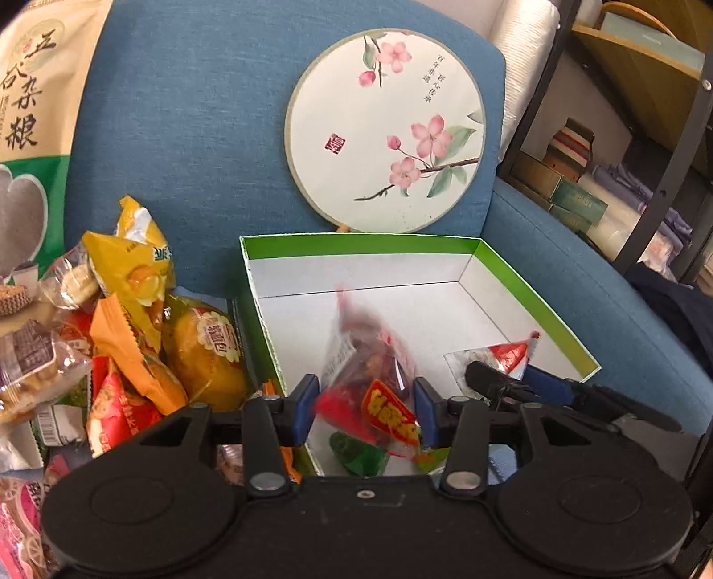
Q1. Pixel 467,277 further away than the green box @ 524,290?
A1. yes

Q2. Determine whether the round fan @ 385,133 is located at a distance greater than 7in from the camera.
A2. yes

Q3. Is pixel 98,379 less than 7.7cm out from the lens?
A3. no

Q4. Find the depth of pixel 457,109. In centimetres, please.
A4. That's 26.8cm.

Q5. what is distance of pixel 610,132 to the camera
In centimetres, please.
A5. About 57.3cm.

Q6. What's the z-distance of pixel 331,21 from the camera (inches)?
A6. Somewhere near 8.2in.

